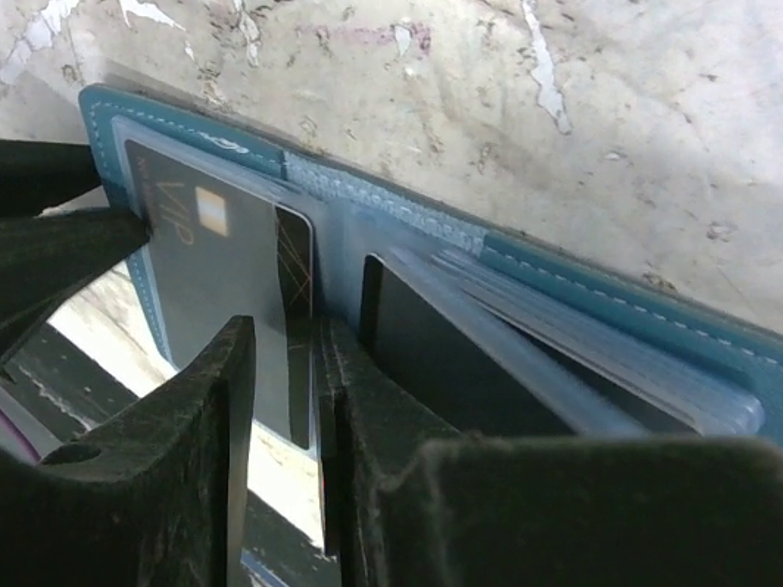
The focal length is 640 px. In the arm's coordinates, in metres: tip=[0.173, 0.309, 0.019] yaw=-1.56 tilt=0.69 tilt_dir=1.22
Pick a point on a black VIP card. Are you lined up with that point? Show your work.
Black VIP card: pixel (230, 252)
Spot straight below the gripper: (295, 320)
Offset right in the picture ≈ -0.020 m
Offset up in the picture ≈ 0.011 m
Picture right, in the arm's axes = (cos(yaw), sin(yaw)) = (cos(-1.56), sin(-1.56)) = (0.011, -1.000)
Picture up, in the arm's axes = (-sin(yaw), cos(yaw)) = (1.000, 0.011)
Move = offset right × picture right + offset up × picture up = -0.020 × (0.011, -1.000) + 0.011 × (1.000, 0.011) = (0.011, 0.020) m
New position = tip + move = (0.173, 0.309) + (0.011, 0.020) = (0.184, 0.329) m
Length of the move = √(0.011² + 0.020²) = 0.023 m
Lined up (within 0.02 m)? 0.023 ≥ 0.02, so no
